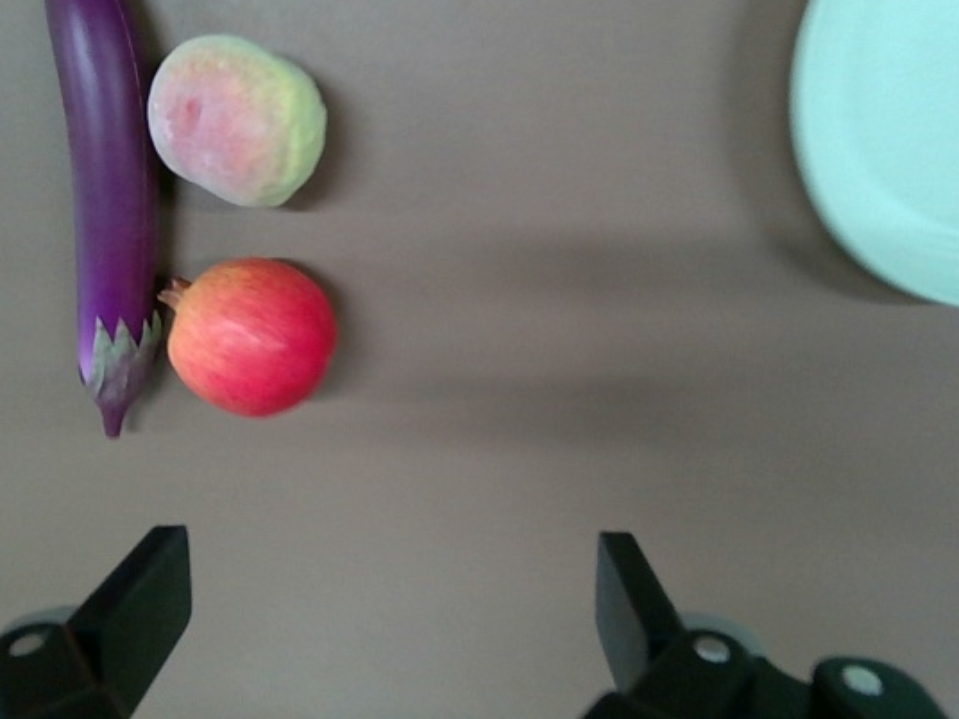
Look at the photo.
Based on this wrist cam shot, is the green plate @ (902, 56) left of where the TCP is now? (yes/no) no
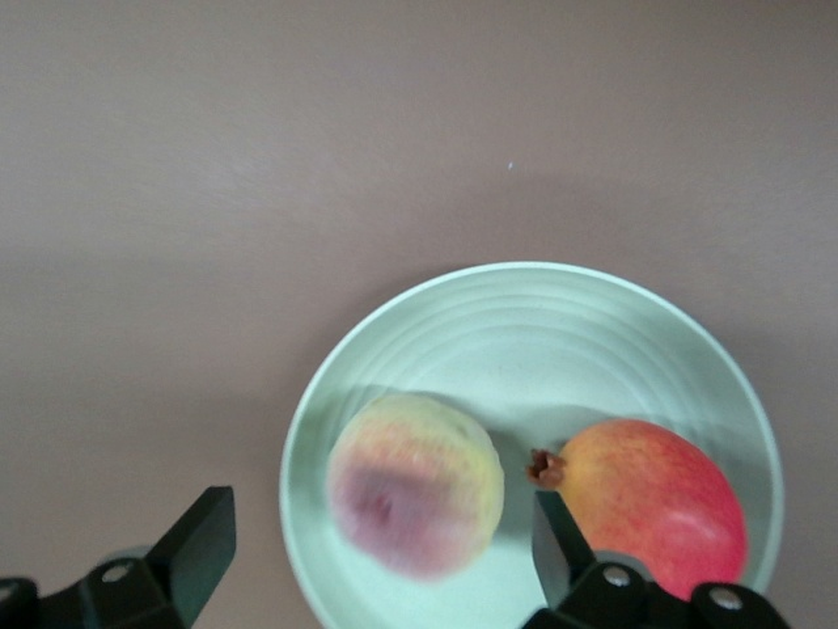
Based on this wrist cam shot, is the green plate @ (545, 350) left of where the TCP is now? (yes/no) no
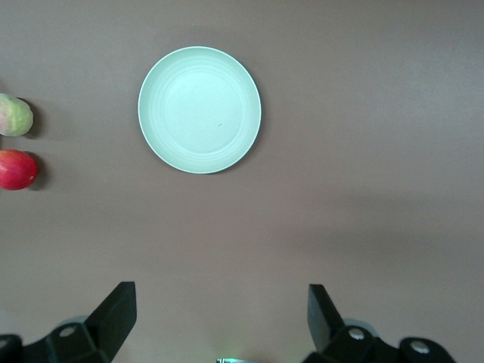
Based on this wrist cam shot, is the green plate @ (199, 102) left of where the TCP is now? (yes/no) yes
